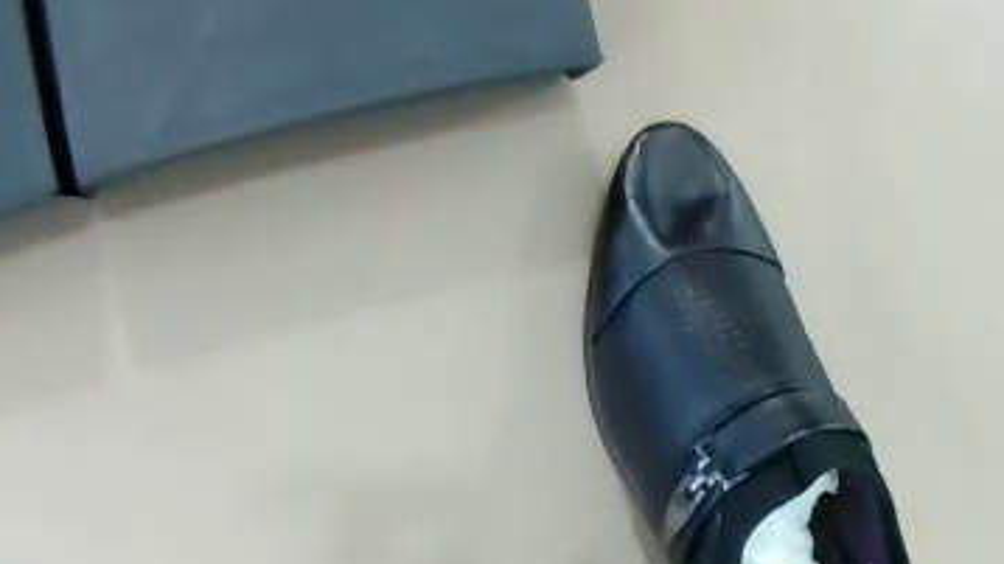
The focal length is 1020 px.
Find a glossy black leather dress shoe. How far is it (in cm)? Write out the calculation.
Location: (741, 455)
Edges: (632, 492), (843, 401)
Size in pixels = √((843 − 632)² + (492 − 401)²) = 230 px
Actual size ≈ 9.1 cm
Depth = focal length × actual size ÷ size in pixels = 1020 × 9.1 ÷ 230 = 40.4 cm
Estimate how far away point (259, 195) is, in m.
0.42
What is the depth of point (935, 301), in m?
0.49
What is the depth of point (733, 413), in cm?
37.9
